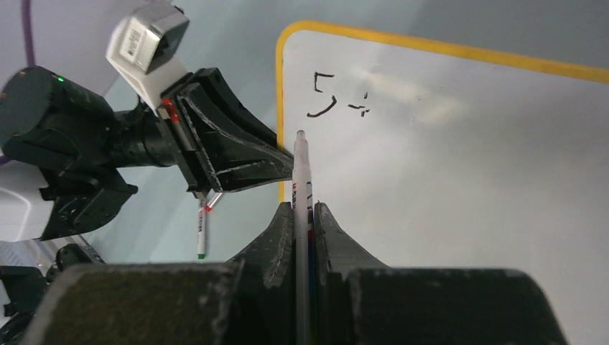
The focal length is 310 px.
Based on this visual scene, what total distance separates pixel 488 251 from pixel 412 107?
121 mm

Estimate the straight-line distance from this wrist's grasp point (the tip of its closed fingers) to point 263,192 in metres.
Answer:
0.29

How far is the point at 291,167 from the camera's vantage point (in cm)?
26.6

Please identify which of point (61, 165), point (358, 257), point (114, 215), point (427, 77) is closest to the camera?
point (358, 257)

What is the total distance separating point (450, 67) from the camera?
0.18 m

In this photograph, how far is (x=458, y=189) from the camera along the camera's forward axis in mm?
224

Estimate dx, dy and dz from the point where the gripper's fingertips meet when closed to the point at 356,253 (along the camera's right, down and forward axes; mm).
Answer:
(14, 5, -65)

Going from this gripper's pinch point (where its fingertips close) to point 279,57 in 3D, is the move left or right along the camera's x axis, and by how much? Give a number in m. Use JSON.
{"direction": "left", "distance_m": 0.020}

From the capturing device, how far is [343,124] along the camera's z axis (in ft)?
0.80

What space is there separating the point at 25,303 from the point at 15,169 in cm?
21.0

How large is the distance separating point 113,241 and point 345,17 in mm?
501

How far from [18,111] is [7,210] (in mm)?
82

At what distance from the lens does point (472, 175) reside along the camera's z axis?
213 mm

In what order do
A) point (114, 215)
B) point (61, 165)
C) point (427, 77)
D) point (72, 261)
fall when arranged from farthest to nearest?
point (72, 261)
point (114, 215)
point (61, 165)
point (427, 77)

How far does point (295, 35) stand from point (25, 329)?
434mm

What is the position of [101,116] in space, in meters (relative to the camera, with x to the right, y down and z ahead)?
(-0.173, -0.049, 0.258)

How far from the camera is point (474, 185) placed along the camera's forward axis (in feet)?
0.70

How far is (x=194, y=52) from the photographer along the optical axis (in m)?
0.52

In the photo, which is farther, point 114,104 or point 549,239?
point 114,104

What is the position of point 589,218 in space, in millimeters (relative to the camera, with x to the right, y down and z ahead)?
(166, 26, 179)

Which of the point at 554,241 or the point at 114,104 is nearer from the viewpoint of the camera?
the point at 554,241

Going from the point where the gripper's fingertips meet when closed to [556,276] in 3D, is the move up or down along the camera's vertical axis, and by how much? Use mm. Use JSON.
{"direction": "down", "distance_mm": 51}

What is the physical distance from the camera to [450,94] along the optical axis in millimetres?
194

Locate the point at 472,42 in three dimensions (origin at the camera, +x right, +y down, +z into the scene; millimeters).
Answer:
(215, -170, 398)

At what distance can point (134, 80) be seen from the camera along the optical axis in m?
0.23

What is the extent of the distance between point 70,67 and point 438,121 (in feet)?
2.10

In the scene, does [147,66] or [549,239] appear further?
[147,66]
